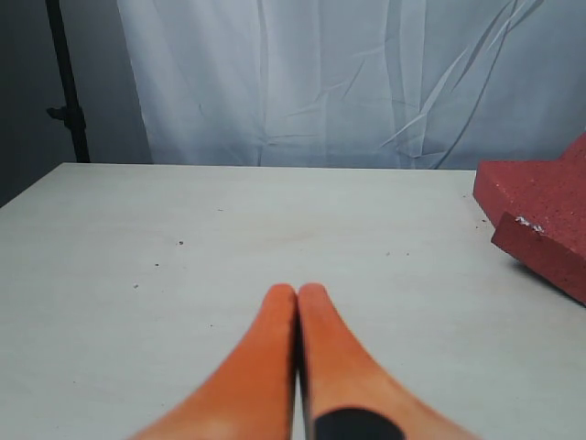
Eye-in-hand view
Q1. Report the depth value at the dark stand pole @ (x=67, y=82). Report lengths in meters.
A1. 0.710 metres

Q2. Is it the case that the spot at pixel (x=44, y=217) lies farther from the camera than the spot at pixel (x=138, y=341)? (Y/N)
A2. Y

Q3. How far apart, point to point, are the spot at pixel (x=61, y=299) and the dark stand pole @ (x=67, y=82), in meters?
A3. 0.418 metres

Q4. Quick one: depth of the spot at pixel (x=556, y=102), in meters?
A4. 0.661 metres

